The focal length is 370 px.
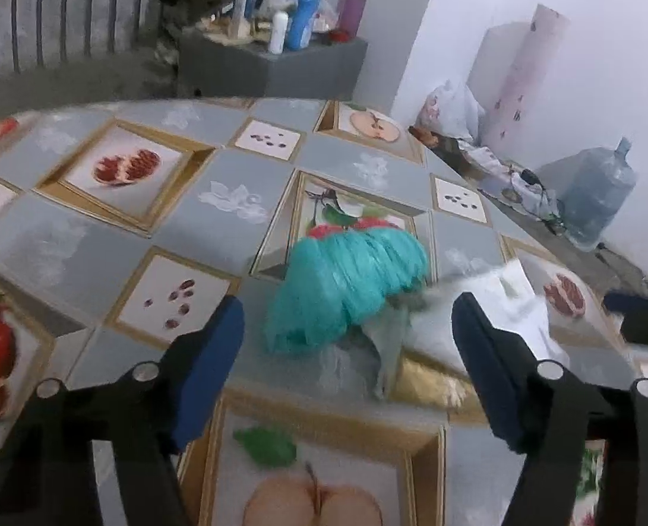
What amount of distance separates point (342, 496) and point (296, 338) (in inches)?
3.45

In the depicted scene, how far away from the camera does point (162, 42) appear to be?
5.047ft

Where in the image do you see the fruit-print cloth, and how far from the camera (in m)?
(51, 199), 0.231 m

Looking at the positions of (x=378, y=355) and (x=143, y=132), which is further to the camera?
(x=143, y=132)

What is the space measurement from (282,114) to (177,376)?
37.6cm

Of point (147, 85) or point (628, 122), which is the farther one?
point (147, 85)

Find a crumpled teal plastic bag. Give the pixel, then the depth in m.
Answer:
(348, 288), 0.186 m

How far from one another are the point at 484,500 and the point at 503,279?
5.84 inches

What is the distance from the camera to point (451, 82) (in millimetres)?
1395

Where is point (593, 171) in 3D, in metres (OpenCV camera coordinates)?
(1.071, -0.328, 1.129)

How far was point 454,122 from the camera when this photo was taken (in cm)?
139.8

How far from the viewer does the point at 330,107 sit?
436mm

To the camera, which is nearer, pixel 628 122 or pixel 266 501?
pixel 266 501

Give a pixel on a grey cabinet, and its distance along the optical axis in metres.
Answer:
(277,63), 0.773 metres

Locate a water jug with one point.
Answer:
[597,199]

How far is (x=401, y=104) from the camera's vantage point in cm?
130.8

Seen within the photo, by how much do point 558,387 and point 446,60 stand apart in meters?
1.580

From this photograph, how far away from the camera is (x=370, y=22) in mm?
1151

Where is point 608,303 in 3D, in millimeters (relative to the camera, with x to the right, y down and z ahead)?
(208, 39, 210)

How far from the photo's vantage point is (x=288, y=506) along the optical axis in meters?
0.147

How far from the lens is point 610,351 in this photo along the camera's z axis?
25.2 cm
